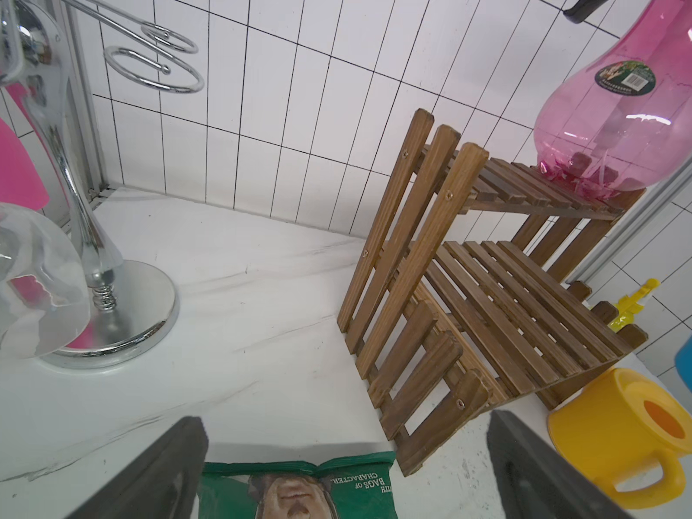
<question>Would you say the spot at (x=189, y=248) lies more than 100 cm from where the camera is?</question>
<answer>No.</answer>
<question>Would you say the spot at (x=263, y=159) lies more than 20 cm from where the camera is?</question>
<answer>Yes.</answer>
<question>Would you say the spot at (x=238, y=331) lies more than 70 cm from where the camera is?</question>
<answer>No.</answer>
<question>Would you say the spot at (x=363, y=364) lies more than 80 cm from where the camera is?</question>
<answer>No.</answer>
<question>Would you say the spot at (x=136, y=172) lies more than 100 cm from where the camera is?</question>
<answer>No.</answer>
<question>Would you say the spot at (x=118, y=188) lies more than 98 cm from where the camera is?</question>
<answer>No.</answer>
